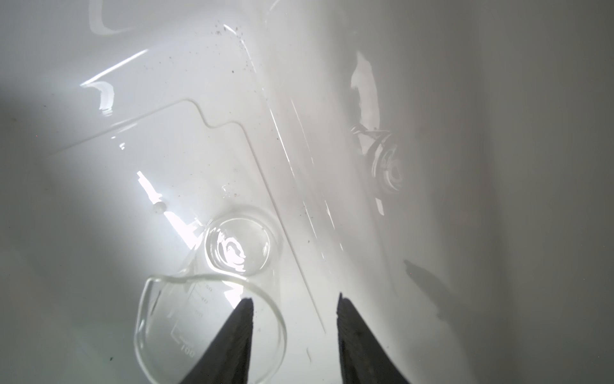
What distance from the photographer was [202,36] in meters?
0.123

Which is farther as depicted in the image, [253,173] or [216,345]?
[253,173]

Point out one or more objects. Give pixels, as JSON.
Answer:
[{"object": "small clear glass beaker", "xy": [199, 325]}]

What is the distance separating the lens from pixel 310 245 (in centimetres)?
16.1

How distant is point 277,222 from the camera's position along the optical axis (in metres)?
0.154

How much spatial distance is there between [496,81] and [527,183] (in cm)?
8.5

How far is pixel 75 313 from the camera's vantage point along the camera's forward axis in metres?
0.150

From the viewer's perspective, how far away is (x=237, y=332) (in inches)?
2.83

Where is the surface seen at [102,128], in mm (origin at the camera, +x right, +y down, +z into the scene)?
(-114, -33, 127)

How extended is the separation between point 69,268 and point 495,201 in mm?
317

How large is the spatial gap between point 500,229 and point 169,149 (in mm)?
262

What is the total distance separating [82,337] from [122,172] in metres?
0.122

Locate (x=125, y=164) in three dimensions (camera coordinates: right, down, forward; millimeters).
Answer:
(-105, -13, 133)

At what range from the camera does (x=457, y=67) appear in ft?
0.480

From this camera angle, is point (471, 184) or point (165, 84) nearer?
point (165, 84)

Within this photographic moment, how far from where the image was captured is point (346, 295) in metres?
0.176

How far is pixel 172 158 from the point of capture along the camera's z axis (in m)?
0.136

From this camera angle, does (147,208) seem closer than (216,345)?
No
